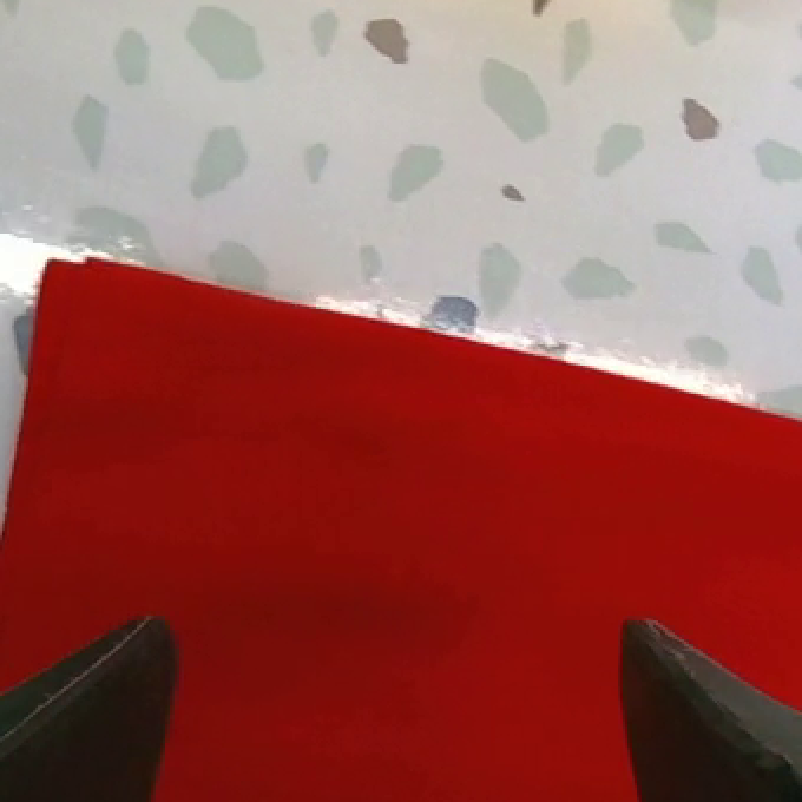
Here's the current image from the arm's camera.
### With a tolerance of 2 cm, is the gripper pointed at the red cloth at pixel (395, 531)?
No

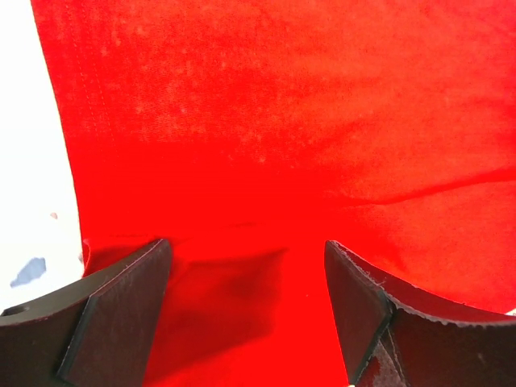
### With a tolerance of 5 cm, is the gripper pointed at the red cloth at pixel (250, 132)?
Yes

